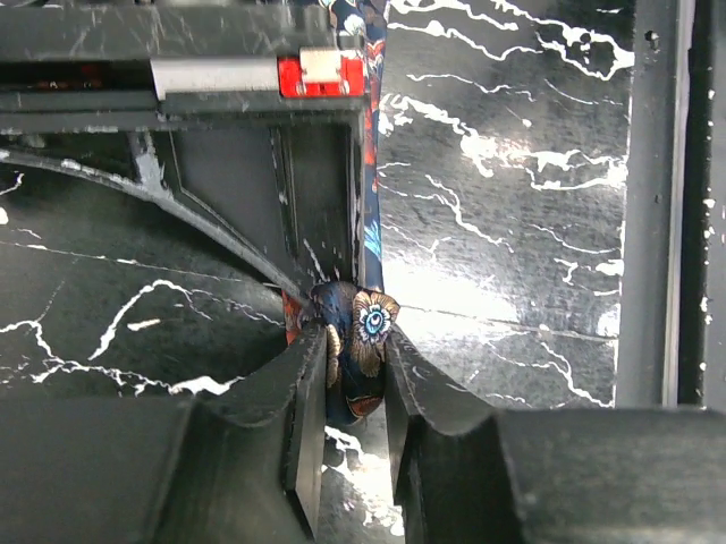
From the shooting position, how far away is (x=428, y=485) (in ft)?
0.226

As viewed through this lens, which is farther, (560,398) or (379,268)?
(560,398)

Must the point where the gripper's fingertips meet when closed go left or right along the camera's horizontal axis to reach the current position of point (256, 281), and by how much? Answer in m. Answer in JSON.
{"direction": "left", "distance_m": 0.040}

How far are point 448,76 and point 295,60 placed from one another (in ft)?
0.390

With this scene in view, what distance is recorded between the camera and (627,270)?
0.674 feet

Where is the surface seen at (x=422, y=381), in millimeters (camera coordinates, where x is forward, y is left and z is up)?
(94, -12, -22)

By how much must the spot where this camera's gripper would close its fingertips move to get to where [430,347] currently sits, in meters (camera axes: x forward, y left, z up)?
(0.034, -0.029, -0.010)

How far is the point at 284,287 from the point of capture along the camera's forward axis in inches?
5.97

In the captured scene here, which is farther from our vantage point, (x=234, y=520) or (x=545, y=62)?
(x=545, y=62)

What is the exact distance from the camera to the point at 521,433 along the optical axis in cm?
3.9

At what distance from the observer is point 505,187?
196 mm

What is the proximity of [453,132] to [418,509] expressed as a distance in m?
0.159

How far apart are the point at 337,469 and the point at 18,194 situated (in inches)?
6.24

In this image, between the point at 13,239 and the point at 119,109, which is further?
the point at 13,239

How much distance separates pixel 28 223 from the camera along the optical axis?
0.162 m

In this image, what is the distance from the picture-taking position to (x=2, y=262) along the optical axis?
0.159m

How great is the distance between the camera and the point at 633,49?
216 mm

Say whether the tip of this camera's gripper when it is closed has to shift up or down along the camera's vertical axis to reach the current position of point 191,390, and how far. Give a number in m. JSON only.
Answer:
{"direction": "down", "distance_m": 0.024}

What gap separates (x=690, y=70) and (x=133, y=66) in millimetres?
260

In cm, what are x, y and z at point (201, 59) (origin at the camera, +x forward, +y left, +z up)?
(9.7, 3.6, 4.8)

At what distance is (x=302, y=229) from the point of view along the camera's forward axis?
0.466 feet

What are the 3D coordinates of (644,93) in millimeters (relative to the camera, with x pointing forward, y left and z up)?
(220, -141, 92)

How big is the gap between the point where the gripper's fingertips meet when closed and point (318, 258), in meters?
0.028

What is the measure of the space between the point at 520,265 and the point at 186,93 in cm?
14.8

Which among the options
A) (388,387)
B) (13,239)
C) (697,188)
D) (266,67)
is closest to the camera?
(266,67)

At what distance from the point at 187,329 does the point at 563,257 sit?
0.162m

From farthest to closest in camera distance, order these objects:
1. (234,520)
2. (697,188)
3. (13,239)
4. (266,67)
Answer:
(697,188)
(13,239)
(266,67)
(234,520)
